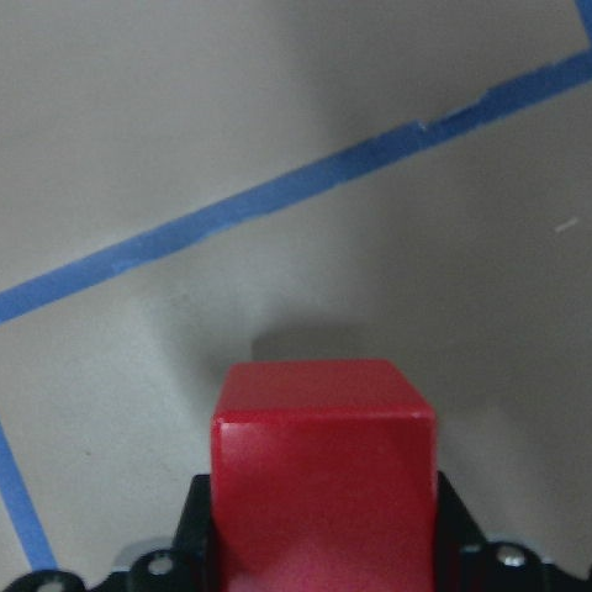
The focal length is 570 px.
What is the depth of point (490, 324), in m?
0.187
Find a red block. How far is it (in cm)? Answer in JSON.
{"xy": [324, 444], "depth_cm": 12.4}
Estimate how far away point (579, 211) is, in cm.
18.2
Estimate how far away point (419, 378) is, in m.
0.190
